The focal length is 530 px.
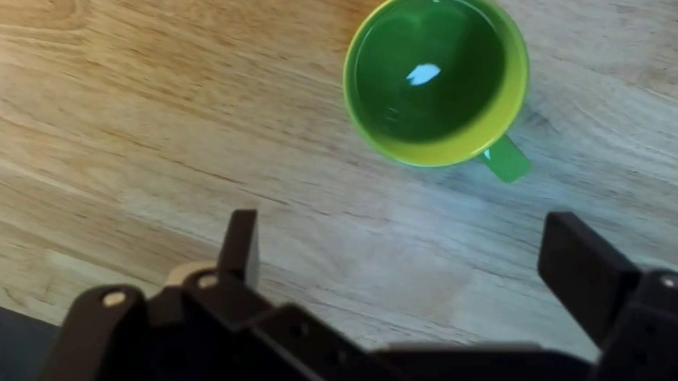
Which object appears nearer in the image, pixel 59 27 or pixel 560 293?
pixel 560 293

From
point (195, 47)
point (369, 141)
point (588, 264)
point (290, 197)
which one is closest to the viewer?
point (588, 264)

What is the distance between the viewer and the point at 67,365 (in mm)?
88

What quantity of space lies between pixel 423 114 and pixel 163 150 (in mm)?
183

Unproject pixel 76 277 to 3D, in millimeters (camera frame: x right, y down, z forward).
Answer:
(-211, 70, 416)

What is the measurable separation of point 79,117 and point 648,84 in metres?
0.376

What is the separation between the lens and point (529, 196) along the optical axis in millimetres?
366

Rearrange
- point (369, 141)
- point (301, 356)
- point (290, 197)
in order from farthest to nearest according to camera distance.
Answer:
1. point (290, 197)
2. point (369, 141)
3. point (301, 356)

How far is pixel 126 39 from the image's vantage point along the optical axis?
0.342 meters

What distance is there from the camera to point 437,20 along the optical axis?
31.3 cm

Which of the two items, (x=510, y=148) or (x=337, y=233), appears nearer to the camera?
(x=510, y=148)

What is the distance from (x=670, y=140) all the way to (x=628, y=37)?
0.241ft

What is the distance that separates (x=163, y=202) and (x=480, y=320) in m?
0.250

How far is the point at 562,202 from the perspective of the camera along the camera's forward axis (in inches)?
14.43

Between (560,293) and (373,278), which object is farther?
(373,278)

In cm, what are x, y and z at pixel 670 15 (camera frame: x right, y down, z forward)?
(19.4, -10.3, 32.0)

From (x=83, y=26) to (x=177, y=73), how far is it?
0.230ft

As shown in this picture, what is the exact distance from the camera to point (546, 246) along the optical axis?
165mm

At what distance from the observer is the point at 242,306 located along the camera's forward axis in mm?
106

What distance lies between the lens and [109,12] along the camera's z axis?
0.337 meters

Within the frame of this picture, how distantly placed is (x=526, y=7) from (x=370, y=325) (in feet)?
0.812

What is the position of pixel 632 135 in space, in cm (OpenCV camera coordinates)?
(18.5, -3.6, 34.8)

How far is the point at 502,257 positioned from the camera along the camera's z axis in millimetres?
384
